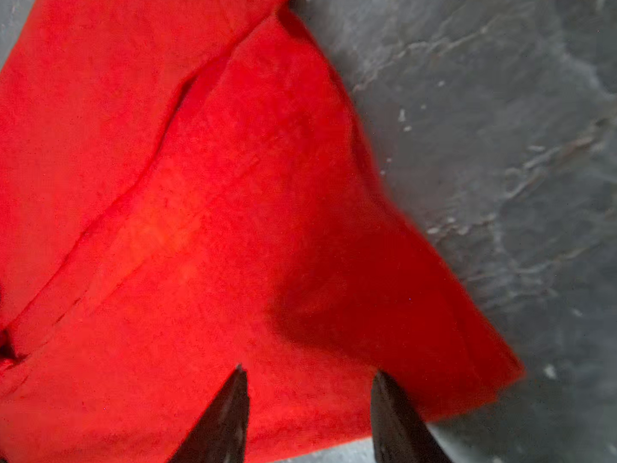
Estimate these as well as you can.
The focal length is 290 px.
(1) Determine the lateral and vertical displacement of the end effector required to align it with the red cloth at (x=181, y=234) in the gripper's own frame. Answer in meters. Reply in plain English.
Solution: The sideways and vertical offset from the gripper's axis to the red cloth at (x=181, y=234) is 0.054 meters left and 0.026 meters up.
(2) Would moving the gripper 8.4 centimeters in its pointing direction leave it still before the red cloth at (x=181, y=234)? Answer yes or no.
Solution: No
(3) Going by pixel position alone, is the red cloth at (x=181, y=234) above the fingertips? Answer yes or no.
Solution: Yes.
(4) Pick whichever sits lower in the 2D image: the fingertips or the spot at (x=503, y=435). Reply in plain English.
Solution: In the 2D image, the spot at (x=503, y=435) appears lower than the fingertips.
